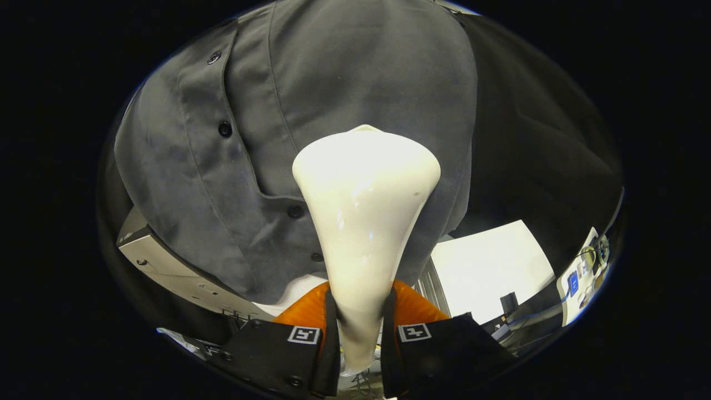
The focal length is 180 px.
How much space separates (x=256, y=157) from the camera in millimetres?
143

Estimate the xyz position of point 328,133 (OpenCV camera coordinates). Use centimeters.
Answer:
(-2.6, -7.2, 14.2)

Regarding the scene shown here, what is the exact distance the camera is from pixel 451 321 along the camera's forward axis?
0.062 meters

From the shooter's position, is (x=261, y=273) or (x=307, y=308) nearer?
(x=307, y=308)

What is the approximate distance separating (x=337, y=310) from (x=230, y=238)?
0.167 m

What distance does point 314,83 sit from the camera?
0.368 ft

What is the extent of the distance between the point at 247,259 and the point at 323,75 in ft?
0.844

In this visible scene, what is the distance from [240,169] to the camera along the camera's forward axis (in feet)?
0.470

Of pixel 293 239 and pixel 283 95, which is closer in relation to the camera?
pixel 283 95

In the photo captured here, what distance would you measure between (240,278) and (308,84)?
303mm

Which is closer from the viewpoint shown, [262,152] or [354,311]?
[354,311]

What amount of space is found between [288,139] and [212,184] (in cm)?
9.6

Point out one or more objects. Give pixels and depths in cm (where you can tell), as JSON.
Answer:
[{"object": "white panel", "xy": [489, 266]}, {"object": "hanging grey button-up shirt", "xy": [344, 83], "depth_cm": 11.7}, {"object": "white garment steamer", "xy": [364, 205], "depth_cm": 11.2}]

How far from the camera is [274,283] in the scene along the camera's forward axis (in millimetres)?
245

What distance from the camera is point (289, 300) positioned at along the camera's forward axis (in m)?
0.284

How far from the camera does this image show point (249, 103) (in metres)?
0.112

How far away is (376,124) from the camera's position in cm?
14.2

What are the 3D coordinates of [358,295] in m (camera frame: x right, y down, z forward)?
(0.000, 0.064, 0.102)
